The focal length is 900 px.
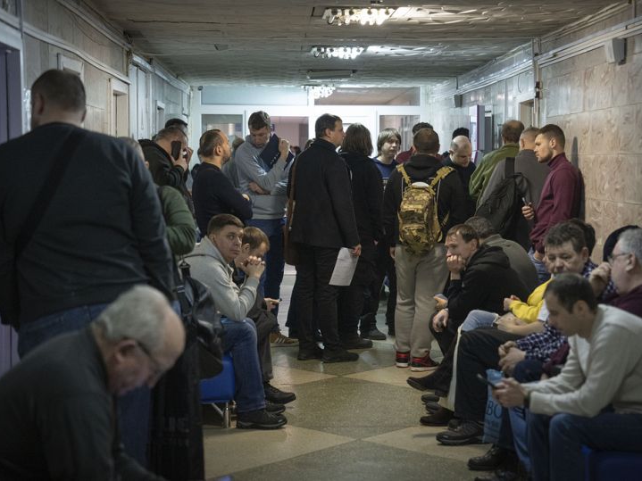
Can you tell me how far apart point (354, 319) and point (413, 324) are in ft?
2.24

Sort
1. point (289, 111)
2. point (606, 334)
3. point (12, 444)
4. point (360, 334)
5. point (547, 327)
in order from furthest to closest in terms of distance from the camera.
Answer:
point (289, 111) > point (360, 334) > point (547, 327) > point (606, 334) > point (12, 444)

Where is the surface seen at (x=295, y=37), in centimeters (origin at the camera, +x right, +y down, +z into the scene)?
(-23, -182, 804)

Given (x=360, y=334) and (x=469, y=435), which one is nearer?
(x=469, y=435)

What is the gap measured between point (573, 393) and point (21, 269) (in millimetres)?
1897

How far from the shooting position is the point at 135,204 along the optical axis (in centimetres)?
290

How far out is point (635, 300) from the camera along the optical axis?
11.0ft

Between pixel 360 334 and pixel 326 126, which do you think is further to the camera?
pixel 360 334

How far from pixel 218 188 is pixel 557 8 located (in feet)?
9.11

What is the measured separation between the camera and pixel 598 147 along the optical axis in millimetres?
6688

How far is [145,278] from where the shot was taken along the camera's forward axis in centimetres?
295

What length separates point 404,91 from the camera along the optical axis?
56.8ft

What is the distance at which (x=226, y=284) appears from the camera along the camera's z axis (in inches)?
177

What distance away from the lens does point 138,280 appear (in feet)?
9.59

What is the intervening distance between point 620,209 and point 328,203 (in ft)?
6.67

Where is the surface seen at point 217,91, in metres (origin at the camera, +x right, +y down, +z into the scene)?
(-1.80, -2.59, 15.63)

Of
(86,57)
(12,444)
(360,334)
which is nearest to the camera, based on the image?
(12,444)

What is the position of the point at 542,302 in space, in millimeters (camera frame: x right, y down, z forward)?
(1046, 291, 4250)

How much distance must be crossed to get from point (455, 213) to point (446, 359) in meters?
1.61

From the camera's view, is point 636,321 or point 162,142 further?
point 162,142

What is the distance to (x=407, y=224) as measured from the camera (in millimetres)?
5963

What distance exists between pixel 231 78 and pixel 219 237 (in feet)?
28.0

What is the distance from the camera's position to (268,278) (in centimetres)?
672
